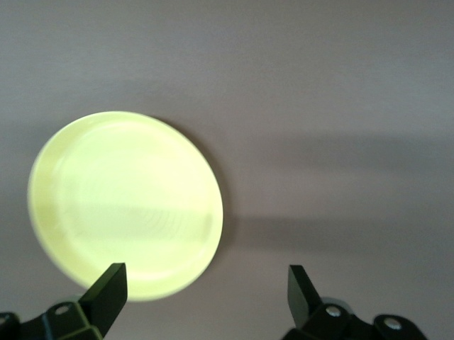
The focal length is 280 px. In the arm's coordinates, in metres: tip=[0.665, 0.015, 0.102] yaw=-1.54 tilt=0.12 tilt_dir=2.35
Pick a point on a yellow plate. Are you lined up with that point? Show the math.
Yellow plate: pixel (125, 204)
Spot straight below the gripper: (224, 216)
Offset right in the picture ≈ -0.098 m
Offset up in the picture ≈ 0.008 m
Picture right, in the arm's axes = (cos(yaw), sin(yaw)) = (cos(-1.54), sin(-1.54)) = (0.031, -1.000)
Picture up, in the arm's axes = (-sin(yaw), cos(yaw)) = (1.000, 0.031)
Move = offset right × picture right + offset up × picture up = -0.098 × (0.031, -1.000) + 0.008 × (1.000, 0.031) = (0.005, 0.098) m
Goal = tip + move = (0.665, 0.015) + (0.005, 0.098) = (0.670, 0.113) m
Distance to move = √(0.005² + 0.098²) = 0.098 m
Lined up (within 0.02 m)? 0.098 ≥ 0.02, so no
